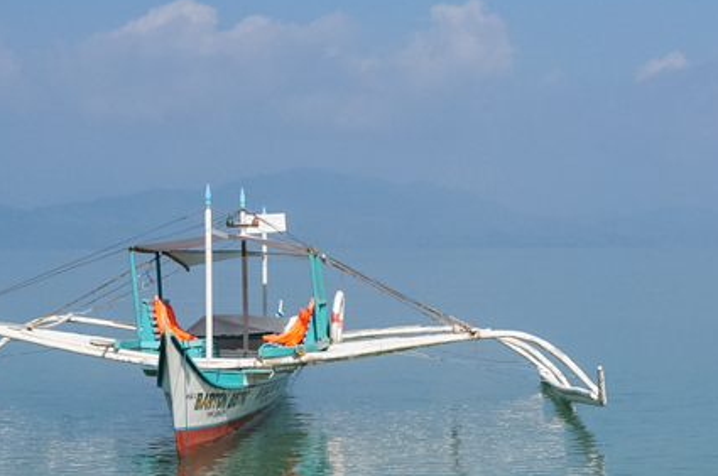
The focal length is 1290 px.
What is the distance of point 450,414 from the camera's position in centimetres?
2838

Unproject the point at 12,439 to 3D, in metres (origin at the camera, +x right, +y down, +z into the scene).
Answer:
(-6.56, 3.88, 25.54)

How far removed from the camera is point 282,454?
2332 centimetres

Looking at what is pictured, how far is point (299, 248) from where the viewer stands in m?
26.2

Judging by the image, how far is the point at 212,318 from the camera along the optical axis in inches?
927

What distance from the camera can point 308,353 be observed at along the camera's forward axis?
23452 millimetres

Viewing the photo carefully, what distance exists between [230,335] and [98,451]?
3.18m

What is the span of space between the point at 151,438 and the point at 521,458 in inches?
288

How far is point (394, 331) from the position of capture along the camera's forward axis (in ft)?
88.0

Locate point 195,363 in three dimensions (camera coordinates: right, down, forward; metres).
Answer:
(-2.68, 2.10, 21.81)

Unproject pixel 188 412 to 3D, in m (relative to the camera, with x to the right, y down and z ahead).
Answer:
(-2.82, 2.94, 22.03)

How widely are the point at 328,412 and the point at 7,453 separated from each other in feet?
24.5

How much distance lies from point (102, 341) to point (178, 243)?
95.9 inches

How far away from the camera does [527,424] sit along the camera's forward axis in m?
26.6

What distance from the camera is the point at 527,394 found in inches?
1238

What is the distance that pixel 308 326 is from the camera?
25.4 m

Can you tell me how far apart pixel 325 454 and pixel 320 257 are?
13.3 ft
